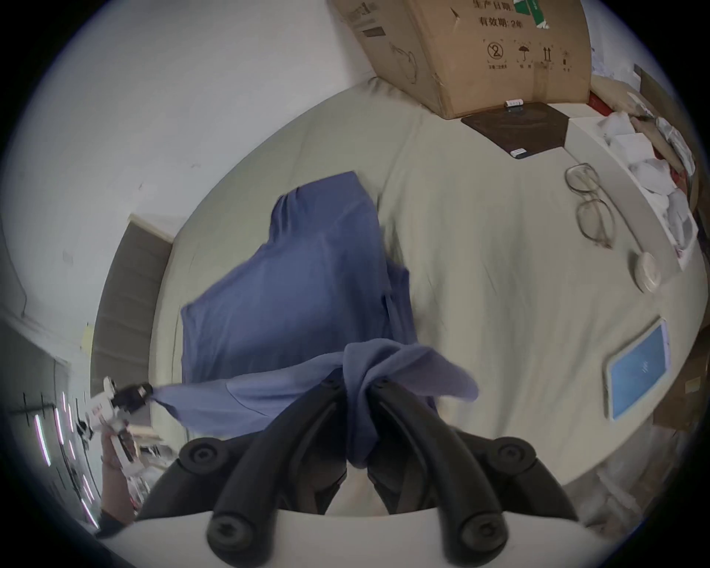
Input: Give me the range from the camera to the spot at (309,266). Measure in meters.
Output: 0.306 m
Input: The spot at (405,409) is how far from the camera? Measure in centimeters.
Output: 6.8 cm
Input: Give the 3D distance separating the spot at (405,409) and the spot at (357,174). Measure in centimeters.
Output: 37.7 cm
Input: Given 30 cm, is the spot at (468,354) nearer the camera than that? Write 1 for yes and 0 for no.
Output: 1
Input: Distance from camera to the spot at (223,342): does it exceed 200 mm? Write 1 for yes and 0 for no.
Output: 1
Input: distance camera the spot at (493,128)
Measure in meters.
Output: 0.258 m
